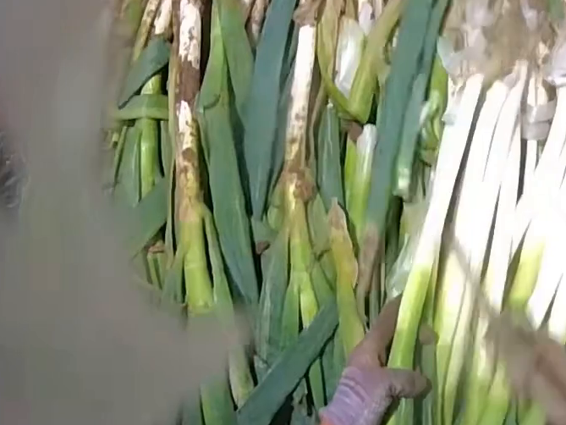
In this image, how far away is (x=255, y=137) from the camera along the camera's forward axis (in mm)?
589

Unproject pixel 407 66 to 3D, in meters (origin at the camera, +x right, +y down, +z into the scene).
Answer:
(0.135, -0.166, 0.564)

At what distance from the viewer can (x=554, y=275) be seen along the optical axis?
488 millimetres

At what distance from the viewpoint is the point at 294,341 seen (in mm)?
544

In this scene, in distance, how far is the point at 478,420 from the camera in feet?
1.529

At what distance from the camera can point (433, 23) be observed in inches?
22.39

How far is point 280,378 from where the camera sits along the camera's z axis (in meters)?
0.539

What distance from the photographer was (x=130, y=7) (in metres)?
0.605

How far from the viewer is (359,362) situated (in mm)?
451

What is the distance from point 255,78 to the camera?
1.936 ft

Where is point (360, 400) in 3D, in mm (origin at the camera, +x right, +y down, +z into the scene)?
(58, 160, 424)

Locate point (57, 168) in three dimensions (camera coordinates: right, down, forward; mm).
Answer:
(-295, -51, 616)
